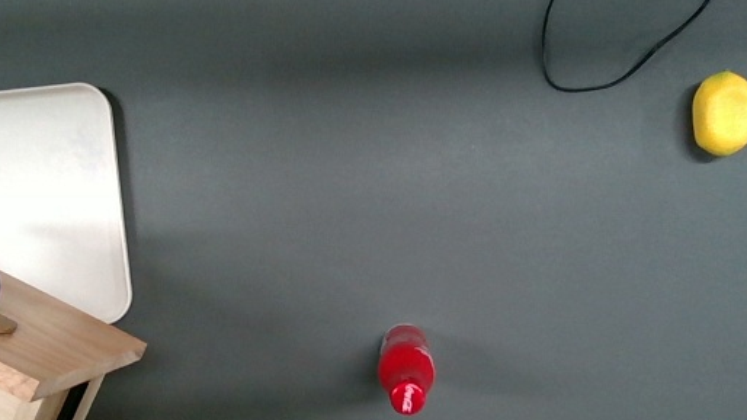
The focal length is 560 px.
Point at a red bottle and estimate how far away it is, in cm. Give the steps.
Position in the image: (403, 368)
Edge pixels: (378, 379), (433, 360)
Size in pixels = sqrt((433 - 378)^2 + (379 - 360)^2) = 58 px
Physical size: about 5.3 cm
Depth = focal length * physical size / size in pixels = 560 * 5.3 / 58 = 51.2 cm
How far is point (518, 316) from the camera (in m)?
0.616
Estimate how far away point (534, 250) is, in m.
0.609
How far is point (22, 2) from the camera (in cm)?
61.3
